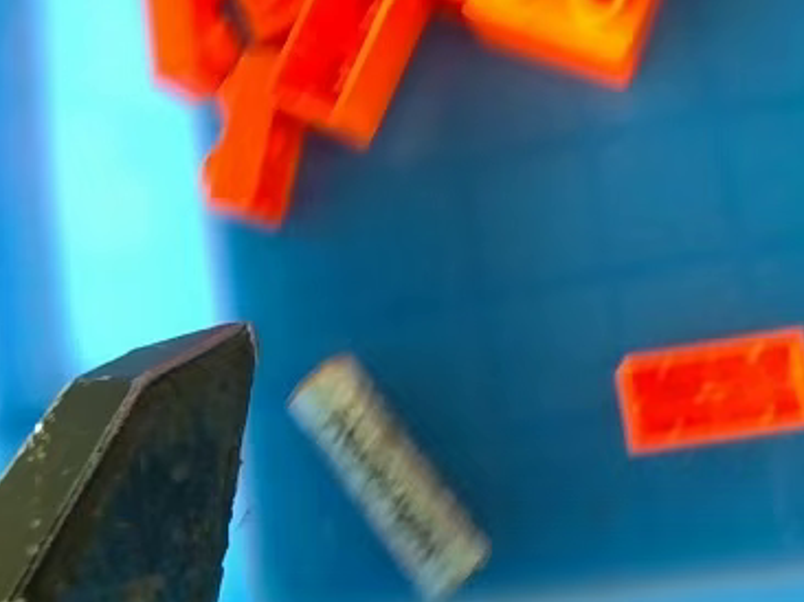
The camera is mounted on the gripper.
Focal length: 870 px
How wide must the gripper open to fit around the silver-grey battery? -> ~0.6 in
Compute the real length of the silver-grey battery. -> ~1.9 in
